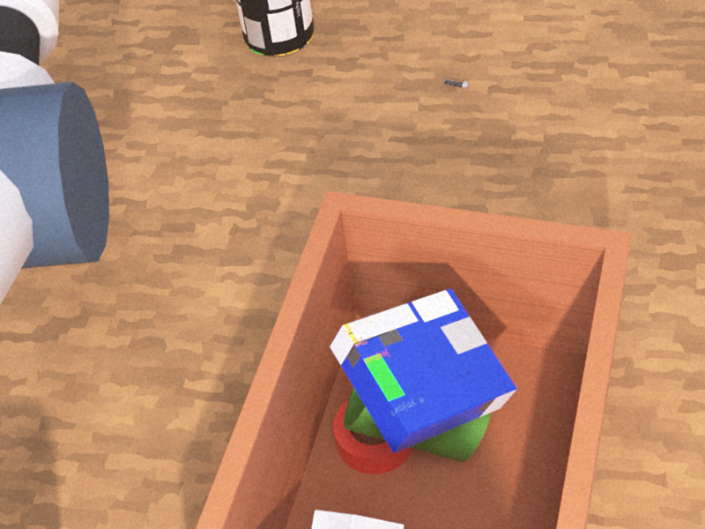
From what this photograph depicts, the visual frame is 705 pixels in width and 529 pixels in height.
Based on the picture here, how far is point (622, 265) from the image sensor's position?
0.710 m

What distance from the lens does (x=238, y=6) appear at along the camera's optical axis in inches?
40.62

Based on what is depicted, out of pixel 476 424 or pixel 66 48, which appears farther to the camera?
pixel 66 48

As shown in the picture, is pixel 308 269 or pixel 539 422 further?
pixel 539 422

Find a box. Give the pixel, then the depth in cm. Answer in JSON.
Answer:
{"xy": [422, 368], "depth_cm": 67.9}

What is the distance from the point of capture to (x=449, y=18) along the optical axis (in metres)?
1.071

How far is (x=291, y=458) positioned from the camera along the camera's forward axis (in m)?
0.733

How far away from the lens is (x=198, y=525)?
0.620 m

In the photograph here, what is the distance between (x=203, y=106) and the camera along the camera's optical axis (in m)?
1.022

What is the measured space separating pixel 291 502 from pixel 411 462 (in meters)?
0.085

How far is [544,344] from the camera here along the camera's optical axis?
814 millimetres

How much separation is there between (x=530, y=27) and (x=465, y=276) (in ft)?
1.188

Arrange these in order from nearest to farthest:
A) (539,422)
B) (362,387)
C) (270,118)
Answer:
1. (362,387)
2. (539,422)
3. (270,118)

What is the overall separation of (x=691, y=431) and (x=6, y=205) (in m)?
0.460

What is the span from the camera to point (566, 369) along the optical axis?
31.66 inches

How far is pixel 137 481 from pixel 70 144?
25.8 cm

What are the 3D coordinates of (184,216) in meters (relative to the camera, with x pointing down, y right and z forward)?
(-0.039, -0.136, 0.937)

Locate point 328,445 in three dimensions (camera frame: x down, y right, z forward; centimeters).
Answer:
(12.2, -1.6, 78.2)
